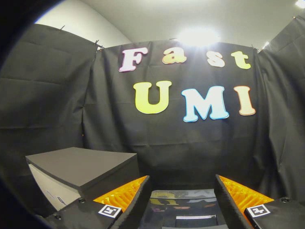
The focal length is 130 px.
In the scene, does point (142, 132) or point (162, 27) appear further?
point (162, 27)

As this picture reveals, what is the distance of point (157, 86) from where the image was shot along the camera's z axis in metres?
1.142

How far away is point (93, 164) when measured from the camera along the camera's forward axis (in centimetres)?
35.1

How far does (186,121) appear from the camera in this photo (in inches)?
39.19

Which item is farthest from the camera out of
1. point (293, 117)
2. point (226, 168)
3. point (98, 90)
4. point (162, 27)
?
point (162, 27)

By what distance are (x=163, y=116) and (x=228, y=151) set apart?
2.013 ft

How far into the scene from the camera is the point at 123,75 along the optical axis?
1217 mm

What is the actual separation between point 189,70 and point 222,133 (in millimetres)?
675

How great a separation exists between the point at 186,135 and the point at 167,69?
2.301ft

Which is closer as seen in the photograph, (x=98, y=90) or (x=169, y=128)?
(x=169, y=128)

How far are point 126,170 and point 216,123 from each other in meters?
0.799

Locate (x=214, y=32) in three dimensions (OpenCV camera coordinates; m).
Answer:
(1.163, -2.101, 2.130)

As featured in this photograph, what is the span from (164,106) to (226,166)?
0.757m

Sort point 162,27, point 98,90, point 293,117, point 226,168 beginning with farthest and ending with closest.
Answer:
point 162,27, point 98,90, point 226,168, point 293,117

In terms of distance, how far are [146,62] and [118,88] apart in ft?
1.293

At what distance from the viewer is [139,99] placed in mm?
1144

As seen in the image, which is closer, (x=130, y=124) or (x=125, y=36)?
(x=130, y=124)

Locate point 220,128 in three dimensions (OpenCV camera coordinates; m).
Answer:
(0.513, 0.122, 0.911)

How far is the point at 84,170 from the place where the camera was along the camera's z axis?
292 millimetres

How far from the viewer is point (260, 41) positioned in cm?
179.2

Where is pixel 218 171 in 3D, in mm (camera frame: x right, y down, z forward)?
(493, 510, 855)

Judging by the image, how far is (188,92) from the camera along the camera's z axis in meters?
1.044

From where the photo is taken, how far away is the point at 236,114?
917 mm
